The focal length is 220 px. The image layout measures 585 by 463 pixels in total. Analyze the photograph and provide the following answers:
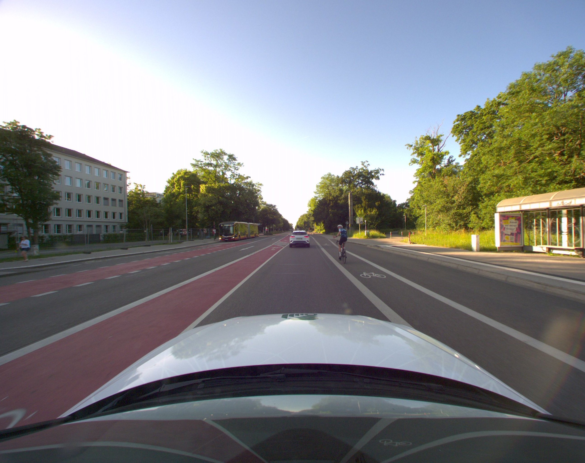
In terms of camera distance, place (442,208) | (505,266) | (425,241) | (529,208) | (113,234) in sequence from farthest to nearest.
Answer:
(113,234), (442,208), (425,241), (529,208), (505,266)

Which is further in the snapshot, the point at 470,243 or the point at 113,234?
the point at 113,234

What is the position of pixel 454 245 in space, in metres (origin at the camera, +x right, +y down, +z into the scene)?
(11.31, 1.07, 15.67)

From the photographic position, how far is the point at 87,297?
524 cm

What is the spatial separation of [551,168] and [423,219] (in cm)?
1638

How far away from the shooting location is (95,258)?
15.7 m

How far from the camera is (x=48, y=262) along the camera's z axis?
1381 centimetres

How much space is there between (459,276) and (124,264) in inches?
620

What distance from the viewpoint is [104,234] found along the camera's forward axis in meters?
50.7

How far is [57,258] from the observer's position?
1525 centimetres

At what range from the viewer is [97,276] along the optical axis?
8.32 m

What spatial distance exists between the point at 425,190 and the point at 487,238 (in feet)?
56.8

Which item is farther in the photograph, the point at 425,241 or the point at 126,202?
the point at 126,202

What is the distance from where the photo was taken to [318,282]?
252 inches

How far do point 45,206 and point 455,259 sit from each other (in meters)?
46.5

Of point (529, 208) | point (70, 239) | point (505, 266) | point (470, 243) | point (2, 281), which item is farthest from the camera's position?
point (70, 239)

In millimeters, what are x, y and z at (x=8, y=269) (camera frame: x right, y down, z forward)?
(-14906, 2000, 11330)

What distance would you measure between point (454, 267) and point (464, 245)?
8.00 meters

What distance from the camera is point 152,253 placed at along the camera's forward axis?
20.0m

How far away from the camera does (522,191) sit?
61.0 ft

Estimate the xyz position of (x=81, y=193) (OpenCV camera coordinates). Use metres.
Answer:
(-45.52, -7.69, 46.39)

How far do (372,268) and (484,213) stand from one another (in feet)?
63.1
